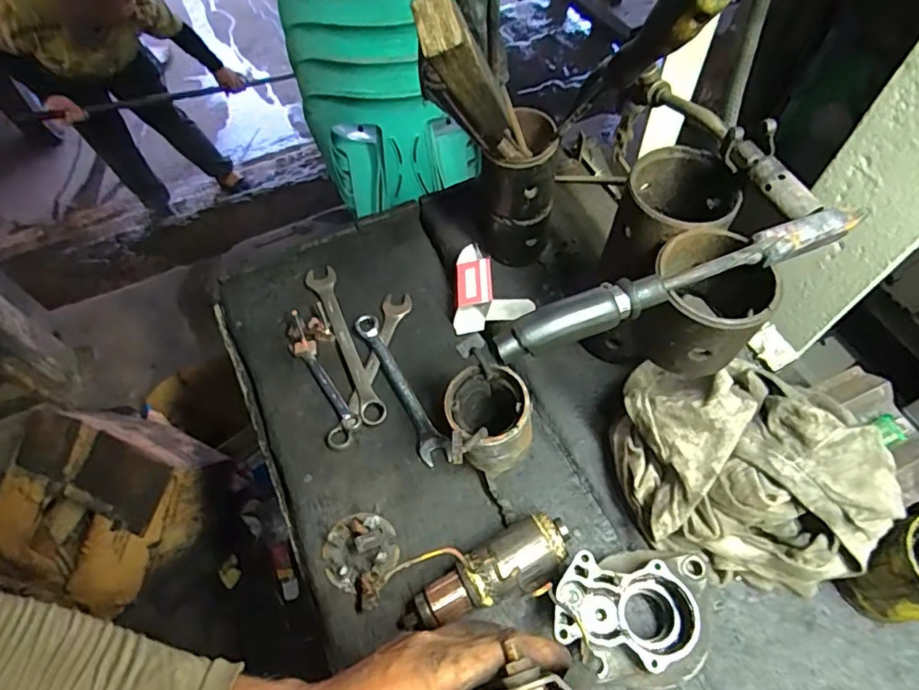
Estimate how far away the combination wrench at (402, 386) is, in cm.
60.9
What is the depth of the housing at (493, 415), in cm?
52.0
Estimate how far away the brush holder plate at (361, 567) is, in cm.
51.3
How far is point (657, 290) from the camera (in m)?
0.362
